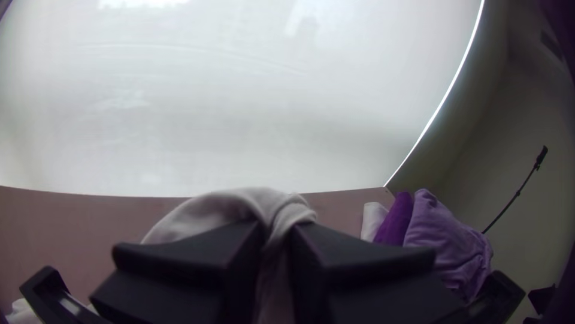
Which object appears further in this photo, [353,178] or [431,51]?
[353,178]

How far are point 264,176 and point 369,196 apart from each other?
29.4cm

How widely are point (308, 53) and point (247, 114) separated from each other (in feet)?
0.604

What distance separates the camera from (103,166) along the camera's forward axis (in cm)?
38.0

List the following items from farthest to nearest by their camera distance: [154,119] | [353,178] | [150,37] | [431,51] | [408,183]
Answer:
1. [408,183]
2. [353,178]
3. [431,51]
4. [154,119]
5. [150,37]

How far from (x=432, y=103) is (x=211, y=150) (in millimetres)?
797

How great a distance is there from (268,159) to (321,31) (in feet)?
1.112

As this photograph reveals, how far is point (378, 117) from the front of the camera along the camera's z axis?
0.556 metres

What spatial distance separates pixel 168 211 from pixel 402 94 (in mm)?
676

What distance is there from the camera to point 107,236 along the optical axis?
20.3 cm

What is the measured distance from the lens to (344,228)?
38.0 cm

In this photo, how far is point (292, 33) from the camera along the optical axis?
33.8 centimetres

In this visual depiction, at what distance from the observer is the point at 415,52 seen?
42.6 cm

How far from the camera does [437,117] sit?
66.3cm

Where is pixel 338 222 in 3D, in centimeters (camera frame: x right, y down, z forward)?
(13.0, 11.2, 38.9)

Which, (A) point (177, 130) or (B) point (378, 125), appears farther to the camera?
(B) point (378, 125)

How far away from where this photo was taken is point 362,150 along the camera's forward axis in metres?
0.634

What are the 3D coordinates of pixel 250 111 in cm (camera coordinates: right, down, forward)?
(-4.8, -11.7, 43.3)

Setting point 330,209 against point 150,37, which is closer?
point 150,37

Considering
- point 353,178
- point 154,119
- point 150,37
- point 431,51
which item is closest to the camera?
point 150,37

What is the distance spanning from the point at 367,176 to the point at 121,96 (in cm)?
82.9

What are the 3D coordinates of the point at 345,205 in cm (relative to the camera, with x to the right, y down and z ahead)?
(16.1, 8.8, 43.6)

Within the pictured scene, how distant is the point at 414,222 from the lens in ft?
0.871
